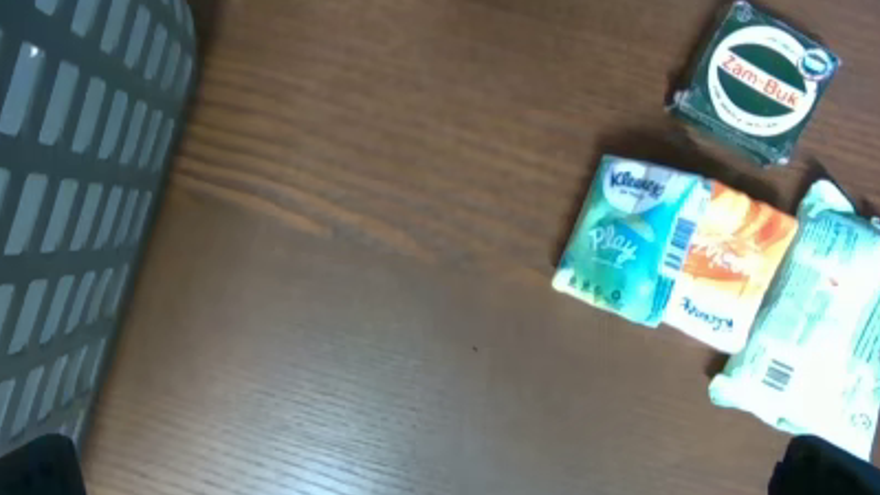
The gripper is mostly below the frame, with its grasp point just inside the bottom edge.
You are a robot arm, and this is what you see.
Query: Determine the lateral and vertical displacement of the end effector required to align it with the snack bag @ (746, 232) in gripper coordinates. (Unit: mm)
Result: 161 to the right, then 85 down
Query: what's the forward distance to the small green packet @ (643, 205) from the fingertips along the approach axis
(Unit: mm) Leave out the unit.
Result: 241
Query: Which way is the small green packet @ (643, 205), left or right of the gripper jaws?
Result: right
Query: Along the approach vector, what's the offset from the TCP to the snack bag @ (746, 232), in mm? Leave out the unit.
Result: 243
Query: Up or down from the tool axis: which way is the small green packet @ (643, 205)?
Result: down
